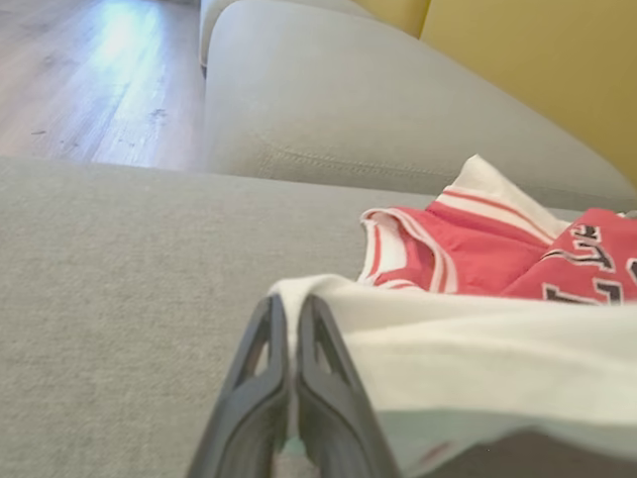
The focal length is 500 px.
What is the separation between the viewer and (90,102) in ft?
4.762

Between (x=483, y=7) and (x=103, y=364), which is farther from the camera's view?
(x=483, y=7)

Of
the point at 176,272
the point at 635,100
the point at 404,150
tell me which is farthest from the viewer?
the point at 635,100

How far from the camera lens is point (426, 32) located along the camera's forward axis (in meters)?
1.527

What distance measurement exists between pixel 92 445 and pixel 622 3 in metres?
0.984

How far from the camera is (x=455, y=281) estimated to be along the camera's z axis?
262 millimetres

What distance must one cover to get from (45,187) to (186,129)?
1.187 metres

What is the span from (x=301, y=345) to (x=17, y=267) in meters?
0.181

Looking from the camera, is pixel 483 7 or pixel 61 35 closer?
pixel 483 7

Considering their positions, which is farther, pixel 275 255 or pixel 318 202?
pixel 318 202

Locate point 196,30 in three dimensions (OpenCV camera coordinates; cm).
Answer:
(-62.6, -106.5, 256.4)

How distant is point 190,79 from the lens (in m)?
1.856

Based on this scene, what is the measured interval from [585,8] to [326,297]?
1017mm

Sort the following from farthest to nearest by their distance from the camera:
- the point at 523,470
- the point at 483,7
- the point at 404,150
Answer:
the point at 483,7 → the point at 404,150 → the point at 523,470

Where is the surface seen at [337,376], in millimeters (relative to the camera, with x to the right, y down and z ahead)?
(3, 24, 84)

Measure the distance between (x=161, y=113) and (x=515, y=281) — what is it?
1.412 m

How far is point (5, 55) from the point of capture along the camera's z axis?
1671 millimetres

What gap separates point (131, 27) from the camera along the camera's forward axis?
2368 millimetres

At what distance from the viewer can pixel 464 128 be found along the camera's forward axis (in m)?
0.648

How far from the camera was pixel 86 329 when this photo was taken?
188mm

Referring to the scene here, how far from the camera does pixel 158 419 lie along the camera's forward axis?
161mm

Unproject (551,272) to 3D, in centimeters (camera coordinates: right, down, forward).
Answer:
(11.9, 1.7, 25.7)

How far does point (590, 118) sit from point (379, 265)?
744mm
